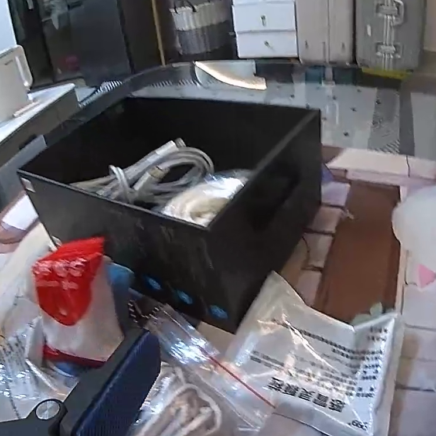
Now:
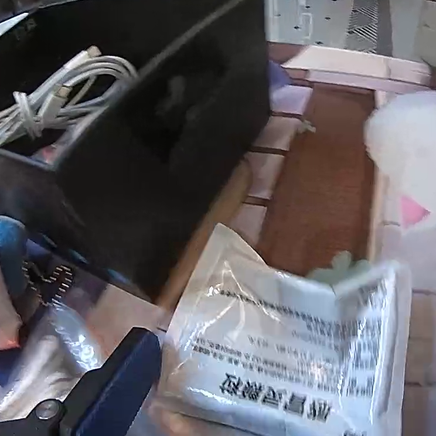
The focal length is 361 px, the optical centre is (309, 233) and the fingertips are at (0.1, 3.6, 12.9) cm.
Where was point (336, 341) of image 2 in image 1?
[352, 361]
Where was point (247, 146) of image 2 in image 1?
[305, 229]
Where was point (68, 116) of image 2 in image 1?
[155, 192]
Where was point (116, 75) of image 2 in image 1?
[198, 165]
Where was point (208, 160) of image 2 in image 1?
[283, 236]
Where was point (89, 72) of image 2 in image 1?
[178, 160]
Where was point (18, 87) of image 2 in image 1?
[110, 161]
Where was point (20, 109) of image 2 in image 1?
[118, 181]
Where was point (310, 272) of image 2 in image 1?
[354, 317]
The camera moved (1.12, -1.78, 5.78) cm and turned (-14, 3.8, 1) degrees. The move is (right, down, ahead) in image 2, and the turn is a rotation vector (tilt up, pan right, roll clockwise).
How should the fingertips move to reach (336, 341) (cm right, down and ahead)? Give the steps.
Same point in image 1: (352, 361)
Lens distortion: small
Without the rotation = (352, 361) rotated by (14, -3.8, -1) degrees = (327, 267)
Shift in y = 267 - 341 = -74 px
Pixels from centre = 267 - 233 = 34 px
Depth = (focal length * move down - pixels from centre * move ahead) / shift = (361 * (-1.78) - 34 * 5.78) / (-74) = (-642.58 - 196.52) / (-74) = -839.1 / (-74) = 11.3 cm
Right of the camera = (x - centre x) * depth / focal length = (336 - 309) * 11.3 / 361 = 0.8 cm
Down from the camera = (y - centre y) * depth / focal length = (341 - 233) * 11.3 / 361 = 3.4 cm
From the fingertips = (right, down, depth) - fingertips = (0.8, 3.4, 11.3) - (0.1, 3.6, 12.9) = (0.7, -0.2, -1.6) cm
Is that point where the fingertips would close? yes
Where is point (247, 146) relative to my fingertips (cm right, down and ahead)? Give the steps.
Same point in image 1: (305, 229)
Lens distortion: too large to triangulate
Depth by eye: about 17.0 cm
Right of the camera = (x - centre x) * depth / focal length = (247 - 309) * 17.0 / 361 = -2.9 cm
Down from the camera = (y - centre y) * depth / focal length = (146 - 233) * 17.0 / 361 = -4.1 cm
From the fingertips = (right, down, depth) - fingertips = (-2.9, -4.1, 17.0) - (0.1, 3.6, 12.9) = (-3.0, -7.7, 4.1) cm
Is that point where the fingertips would close? no
